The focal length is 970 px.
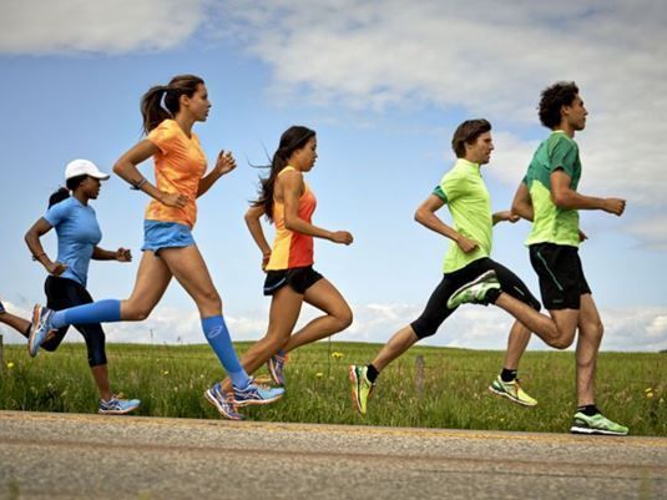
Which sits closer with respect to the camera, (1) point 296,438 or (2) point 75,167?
(1) point 296,438

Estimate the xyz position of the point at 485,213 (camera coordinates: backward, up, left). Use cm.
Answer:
(-776, 29, -122)

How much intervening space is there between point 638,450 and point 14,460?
381 centimetres

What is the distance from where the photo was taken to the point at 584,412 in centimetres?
702

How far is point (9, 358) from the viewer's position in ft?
45.4

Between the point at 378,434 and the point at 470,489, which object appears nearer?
the point at 470,489

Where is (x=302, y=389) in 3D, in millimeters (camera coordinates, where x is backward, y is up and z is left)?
(-9464, -1360, 303)

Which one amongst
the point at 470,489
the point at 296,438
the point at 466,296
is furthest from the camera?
the point at 466,296

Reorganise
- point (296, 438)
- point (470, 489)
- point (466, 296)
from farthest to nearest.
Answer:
1. point (466, 296)
2. point (296, 438)
3. point (470, 489)

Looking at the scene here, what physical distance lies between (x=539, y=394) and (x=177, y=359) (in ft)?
17.7

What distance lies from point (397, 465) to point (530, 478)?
0.73 metres

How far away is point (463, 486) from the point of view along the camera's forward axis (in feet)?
16.2

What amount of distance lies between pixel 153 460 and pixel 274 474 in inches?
29.3

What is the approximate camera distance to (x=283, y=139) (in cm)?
817

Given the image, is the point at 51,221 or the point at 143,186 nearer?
the point at 143,186

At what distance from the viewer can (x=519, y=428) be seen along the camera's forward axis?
7.81 m

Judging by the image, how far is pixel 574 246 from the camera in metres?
7.03

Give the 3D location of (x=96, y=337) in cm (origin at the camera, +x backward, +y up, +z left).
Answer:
(-776, -70, 189)

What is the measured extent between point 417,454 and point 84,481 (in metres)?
2.04

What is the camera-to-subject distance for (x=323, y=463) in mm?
5388

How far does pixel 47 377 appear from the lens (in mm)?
9457

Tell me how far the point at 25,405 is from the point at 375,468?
4.10 metres

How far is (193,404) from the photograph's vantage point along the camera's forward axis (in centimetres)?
788
